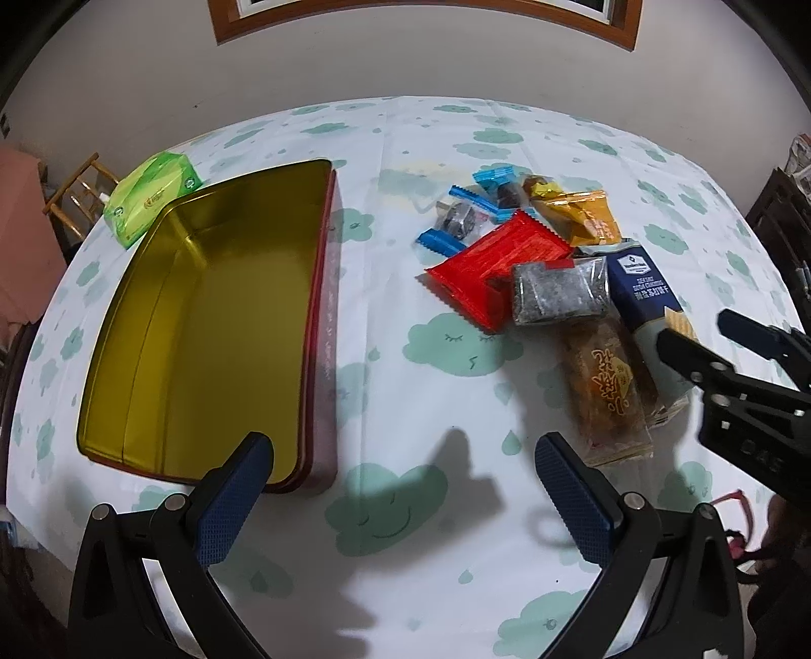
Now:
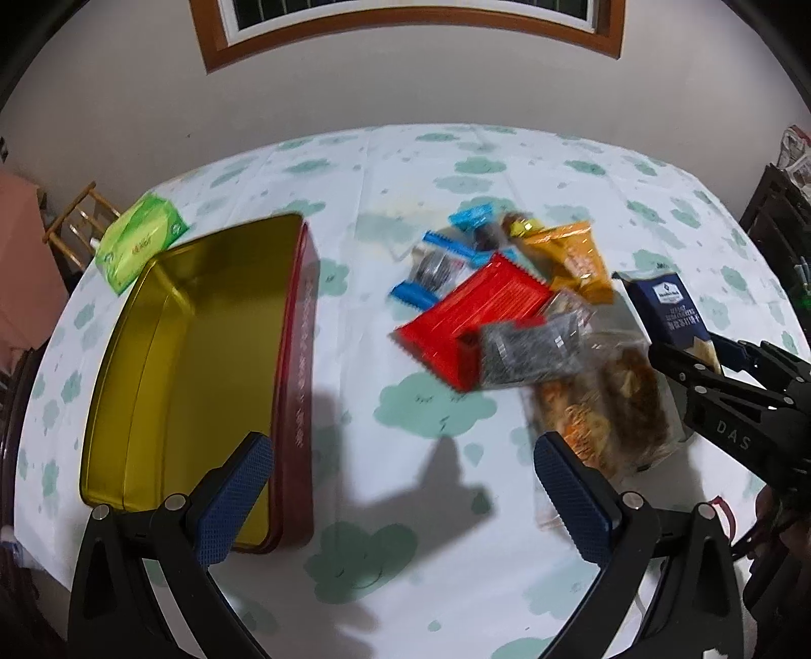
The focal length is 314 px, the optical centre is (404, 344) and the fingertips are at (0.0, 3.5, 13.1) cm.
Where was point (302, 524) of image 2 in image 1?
[325, 466]
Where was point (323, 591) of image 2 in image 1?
[344, 542]
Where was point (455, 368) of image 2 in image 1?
[485, 308]
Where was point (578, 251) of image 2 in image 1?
[595, 215]
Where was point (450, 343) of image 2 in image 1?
[478, 286]
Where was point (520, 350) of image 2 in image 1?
[550, 290]
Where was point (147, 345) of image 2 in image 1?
[155, 298]
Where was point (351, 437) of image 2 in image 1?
[379, 373]
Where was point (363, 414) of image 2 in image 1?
[392, 351]
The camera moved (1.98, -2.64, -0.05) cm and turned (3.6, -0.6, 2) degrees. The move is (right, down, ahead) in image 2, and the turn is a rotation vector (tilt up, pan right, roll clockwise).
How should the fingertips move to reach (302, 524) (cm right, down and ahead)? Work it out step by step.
Match in image 1: (325, 466)
Lens distortion: too large to triangulate
Depth ≈ 13.7 cm
Right of the camera ≈ -5.3 cm
Down from the camera ≈ 9.4 cm
Offset = (right, down, depth) - fingertips = (-5.3, 9.4, 13.7) - (0.0, 3.5, 13.1) = (-5.3, 5.9, 0.6) cm
Between the fingers? no
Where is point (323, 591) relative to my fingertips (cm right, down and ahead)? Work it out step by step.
Match in image 1: (344, 542)
Lens distortion: too large to triangulate
Depth ≈ 13.0 cm
Right of the camera ≈ -4.5 cm
Down from the camera ≈ 13.8 cm
Offset = (right, down, depth) - fingertips = (-4.5, 13.8, 13.0) - (0.0, 3.5, 13.1) = (-4.5, 10.3, -0.1) cm
Between the fingers? no
